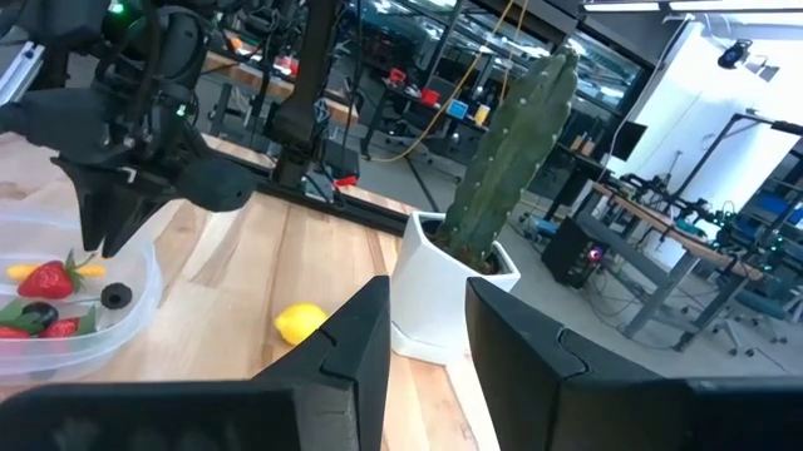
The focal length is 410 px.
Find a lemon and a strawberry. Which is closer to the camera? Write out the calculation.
Lemon: at (303, 317), depth ~ 40.0 cm
Strawberry: at (54, 281), depth ~ 32.4 cm
Compare the depths: 32.4 < 40.0
Answer: strawberry
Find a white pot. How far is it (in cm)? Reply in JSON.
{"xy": [428, 279], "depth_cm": 44.2}
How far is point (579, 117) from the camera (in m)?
4.71
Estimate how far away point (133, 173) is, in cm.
31.5
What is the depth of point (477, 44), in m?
4.41
